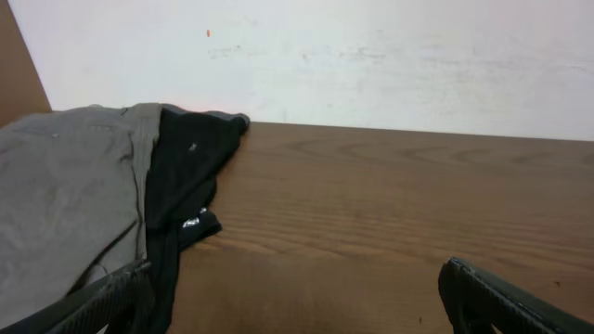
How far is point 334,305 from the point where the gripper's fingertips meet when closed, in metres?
0.200

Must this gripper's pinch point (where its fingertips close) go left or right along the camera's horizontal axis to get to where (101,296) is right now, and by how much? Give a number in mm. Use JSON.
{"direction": "left", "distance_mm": 45}

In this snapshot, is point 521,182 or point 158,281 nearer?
point 158,281

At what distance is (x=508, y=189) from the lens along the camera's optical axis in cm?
44.6

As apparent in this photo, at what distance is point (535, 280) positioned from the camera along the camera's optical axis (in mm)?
305

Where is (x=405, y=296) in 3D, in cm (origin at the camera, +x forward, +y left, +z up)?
(28.3, -10.0, -12.2)

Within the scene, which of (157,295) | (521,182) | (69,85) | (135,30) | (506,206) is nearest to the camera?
(157,295)

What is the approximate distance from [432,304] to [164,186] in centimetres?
31.6

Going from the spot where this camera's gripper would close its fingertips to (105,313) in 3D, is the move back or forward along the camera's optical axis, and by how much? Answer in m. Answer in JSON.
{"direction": "back", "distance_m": 0.025}

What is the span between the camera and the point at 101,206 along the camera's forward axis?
311 mm

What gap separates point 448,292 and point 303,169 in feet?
1.253

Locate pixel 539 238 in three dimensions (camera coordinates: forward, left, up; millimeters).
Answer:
(359, -289, -86)

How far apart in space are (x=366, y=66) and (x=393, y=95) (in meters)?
0.079

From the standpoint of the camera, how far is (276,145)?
0.533m

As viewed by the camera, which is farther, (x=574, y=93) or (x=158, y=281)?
(x=574, y=93)

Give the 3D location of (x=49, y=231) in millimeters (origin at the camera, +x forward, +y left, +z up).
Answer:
(289, 242, -62)

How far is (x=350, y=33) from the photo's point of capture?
527 millimetres

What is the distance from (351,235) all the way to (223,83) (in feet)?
1.286

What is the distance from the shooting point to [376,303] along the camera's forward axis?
27.4 cm

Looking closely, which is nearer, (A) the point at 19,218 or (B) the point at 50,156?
(A) the point at 19,218

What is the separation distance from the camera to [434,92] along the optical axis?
1.884ft

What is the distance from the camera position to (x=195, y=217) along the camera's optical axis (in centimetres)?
34.1

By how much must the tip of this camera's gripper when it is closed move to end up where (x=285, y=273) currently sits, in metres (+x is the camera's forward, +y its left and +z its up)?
(0.204, 0.013, -0.071)

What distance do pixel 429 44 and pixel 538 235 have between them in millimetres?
350

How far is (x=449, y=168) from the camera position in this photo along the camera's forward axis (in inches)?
19.48

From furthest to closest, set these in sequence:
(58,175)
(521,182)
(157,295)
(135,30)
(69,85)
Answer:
1. (69,85)
2. (135,30)
3. (521,182)
4. (58,175)
5. (157,295)
